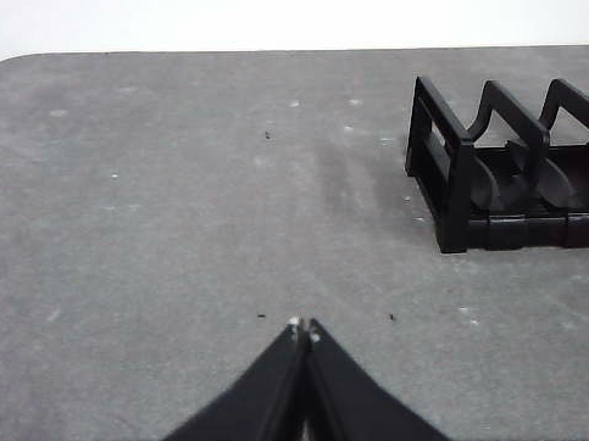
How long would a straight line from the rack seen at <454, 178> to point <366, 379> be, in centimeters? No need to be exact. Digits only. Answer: 26
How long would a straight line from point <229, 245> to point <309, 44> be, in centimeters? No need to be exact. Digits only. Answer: 48
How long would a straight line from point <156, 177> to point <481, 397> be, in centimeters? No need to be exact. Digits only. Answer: 30
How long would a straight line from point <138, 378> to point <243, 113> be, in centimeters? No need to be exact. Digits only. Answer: 35
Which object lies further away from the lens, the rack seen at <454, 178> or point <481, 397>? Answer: rack seen at <454, 178>
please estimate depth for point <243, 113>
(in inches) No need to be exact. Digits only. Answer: 22
